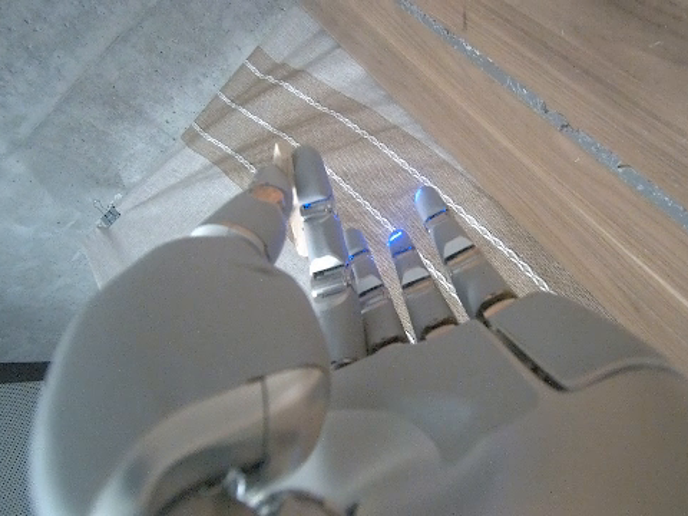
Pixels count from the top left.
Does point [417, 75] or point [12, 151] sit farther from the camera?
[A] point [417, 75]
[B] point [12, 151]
[B] point [12, 151]

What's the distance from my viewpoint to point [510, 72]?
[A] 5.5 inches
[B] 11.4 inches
[B] 11.4 inches

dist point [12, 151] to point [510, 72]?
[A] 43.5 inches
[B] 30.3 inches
[A] 43.5 inches

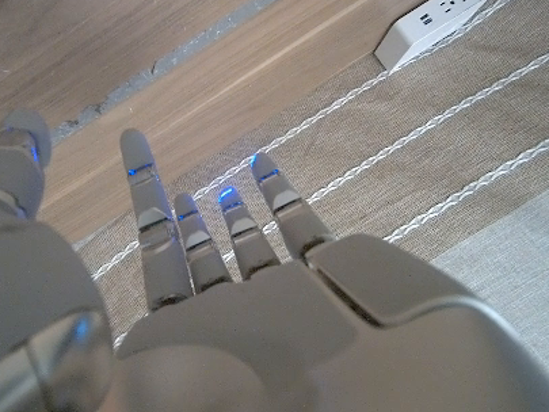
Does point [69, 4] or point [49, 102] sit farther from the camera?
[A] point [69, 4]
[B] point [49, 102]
[B] point [49, 102]

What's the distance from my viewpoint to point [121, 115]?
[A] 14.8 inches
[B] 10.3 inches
[B] 10.3 inches

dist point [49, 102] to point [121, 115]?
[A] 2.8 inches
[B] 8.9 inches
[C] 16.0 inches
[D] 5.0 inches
[A] 2.8 inches

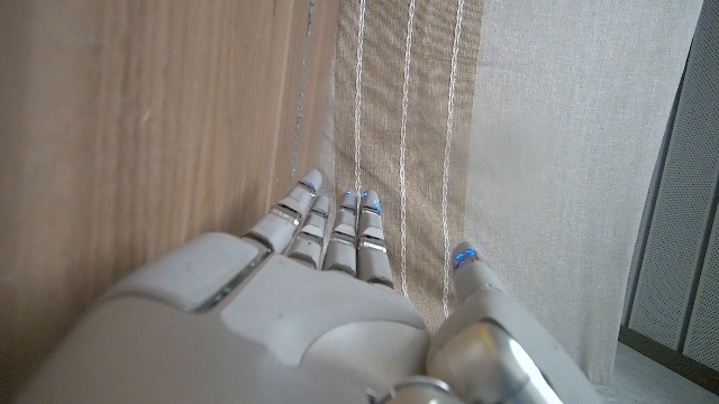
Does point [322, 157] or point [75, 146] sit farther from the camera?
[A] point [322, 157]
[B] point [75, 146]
[A] point [322, 157]

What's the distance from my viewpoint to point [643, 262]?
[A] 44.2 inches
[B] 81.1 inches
[A] 44.2 inches

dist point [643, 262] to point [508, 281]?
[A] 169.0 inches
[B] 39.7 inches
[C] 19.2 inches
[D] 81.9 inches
[B] 39.7 inches

